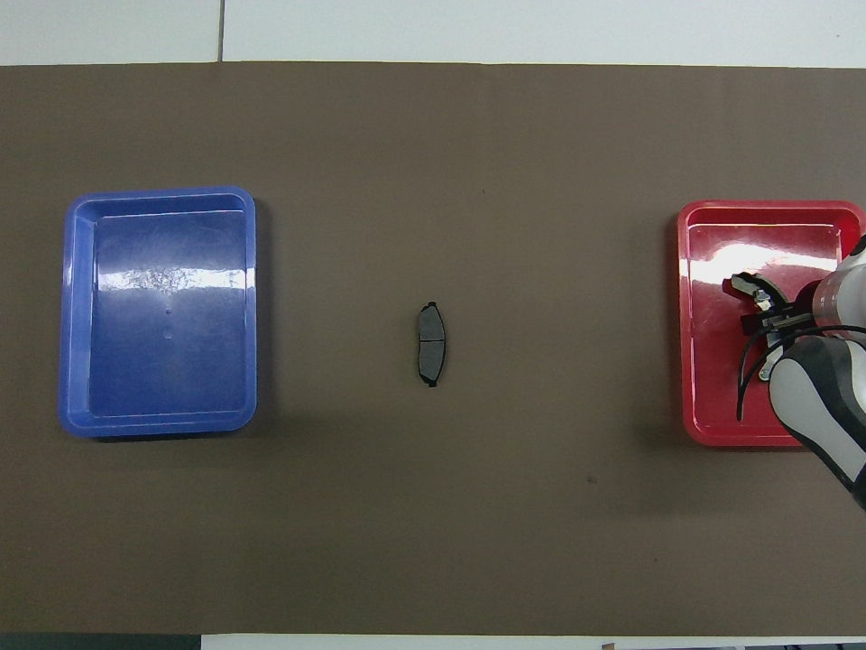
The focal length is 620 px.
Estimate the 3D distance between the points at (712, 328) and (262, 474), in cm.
64.6
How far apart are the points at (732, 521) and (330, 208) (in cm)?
69.9
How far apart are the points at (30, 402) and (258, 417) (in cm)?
31.7
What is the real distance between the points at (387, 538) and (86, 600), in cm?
40.2
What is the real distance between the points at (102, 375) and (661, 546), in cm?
79.2
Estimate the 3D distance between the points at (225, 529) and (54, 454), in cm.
25.8
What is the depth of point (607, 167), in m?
0.885
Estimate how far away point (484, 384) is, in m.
0.848
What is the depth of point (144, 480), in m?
0.835
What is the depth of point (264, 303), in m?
0.866
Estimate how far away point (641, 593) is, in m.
0.816
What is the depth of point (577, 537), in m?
0.820
